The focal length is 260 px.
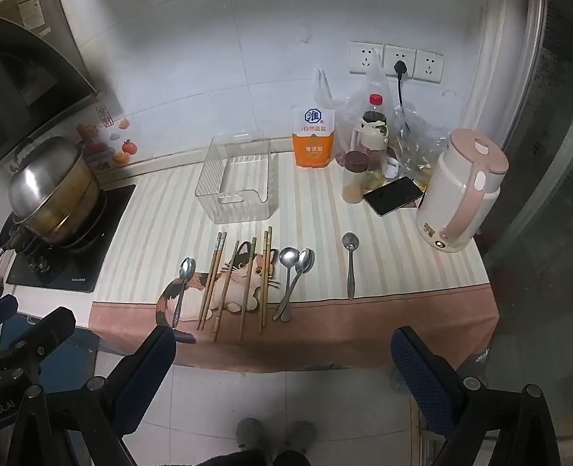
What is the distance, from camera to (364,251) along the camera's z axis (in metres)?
0.56

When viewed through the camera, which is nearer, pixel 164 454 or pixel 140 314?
pixel 140 314

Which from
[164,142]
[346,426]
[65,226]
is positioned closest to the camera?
[65,226]

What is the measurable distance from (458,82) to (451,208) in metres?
0.43

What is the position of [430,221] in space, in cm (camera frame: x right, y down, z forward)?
(31.5, -2.9, 51.3)

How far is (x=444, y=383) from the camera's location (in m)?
0.06

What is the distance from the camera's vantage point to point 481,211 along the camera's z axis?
0.40 m

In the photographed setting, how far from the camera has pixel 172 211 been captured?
0.68 metres

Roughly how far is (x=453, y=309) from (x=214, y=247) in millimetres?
555

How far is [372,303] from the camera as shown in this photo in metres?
0.49

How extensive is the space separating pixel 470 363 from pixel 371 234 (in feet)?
2.80

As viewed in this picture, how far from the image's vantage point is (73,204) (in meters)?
0.54

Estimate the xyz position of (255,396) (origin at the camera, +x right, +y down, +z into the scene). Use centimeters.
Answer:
(-14.4, 74.1, 102.0)

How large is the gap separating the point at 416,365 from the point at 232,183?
69.3 centimetres

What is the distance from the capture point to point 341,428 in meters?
0.89

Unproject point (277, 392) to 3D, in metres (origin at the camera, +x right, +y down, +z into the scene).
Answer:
(-0.041, 0.716, 1.026)

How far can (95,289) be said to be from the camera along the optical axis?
1.807 ft

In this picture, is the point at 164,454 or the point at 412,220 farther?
the point at 164,454

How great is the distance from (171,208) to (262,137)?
1.098 ft

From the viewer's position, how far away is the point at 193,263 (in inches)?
22.40

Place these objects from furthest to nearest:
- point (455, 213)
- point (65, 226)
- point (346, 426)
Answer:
1. point (346, 426)
2. point (65, 226)
3. point (455, 213)

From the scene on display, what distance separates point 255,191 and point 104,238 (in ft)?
1.64
